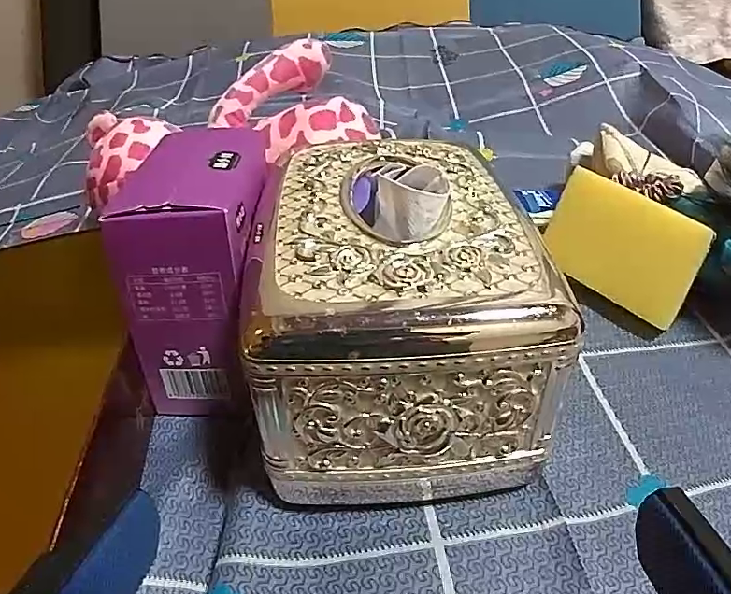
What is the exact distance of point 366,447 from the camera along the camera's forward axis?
20.7 cm

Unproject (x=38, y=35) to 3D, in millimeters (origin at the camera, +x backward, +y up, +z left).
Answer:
(-1232, 696, 871)

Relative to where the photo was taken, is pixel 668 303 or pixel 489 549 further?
pixel 668 303

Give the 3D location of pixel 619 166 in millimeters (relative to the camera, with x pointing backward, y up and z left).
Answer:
(-401, 101, -192)

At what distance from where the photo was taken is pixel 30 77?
1.294 m

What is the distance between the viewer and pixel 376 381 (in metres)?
0.190

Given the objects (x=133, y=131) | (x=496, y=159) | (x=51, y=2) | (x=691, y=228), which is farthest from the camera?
(x=51, y=2)

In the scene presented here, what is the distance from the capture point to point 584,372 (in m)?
0.299

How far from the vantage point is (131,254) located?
234mm

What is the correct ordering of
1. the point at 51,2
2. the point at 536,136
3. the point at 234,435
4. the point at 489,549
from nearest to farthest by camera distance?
the point at 489,549 → the point at 234,435 → the point at 536,136 → the point at 51,2

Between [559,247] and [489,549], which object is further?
[559,247]

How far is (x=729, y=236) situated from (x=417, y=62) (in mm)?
654

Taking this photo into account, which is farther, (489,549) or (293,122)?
(293,122)

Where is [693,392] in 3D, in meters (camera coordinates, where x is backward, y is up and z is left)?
(-0.279, -0.052, -0.181)

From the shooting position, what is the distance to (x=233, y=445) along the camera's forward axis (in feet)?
0.892

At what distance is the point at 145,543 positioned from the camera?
10.1 centimetres

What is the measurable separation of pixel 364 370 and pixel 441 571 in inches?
3.61

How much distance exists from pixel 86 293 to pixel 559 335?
33.9 cm

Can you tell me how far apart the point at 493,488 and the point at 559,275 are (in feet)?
0.316

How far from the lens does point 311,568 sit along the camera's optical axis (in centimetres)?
21.0

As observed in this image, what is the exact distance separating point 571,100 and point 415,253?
0.596m

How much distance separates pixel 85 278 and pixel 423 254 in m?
0.287

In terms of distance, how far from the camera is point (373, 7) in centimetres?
99.9
